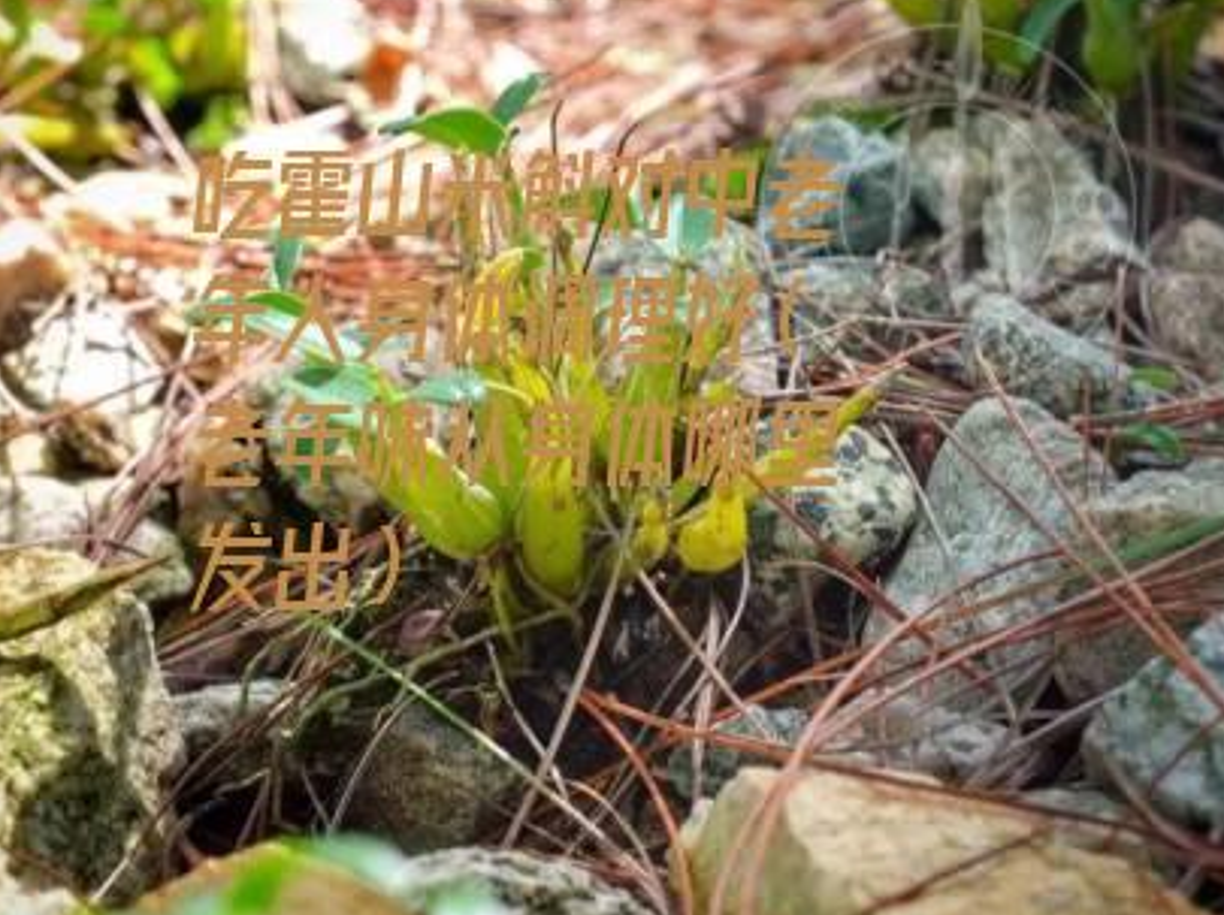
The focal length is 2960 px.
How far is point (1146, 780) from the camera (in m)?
0.442
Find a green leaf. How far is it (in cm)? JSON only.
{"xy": [457, 128], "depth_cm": 47.7}
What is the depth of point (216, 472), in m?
0.526
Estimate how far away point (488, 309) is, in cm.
48.6
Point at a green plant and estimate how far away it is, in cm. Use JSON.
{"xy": [524, 382], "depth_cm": 48.1}
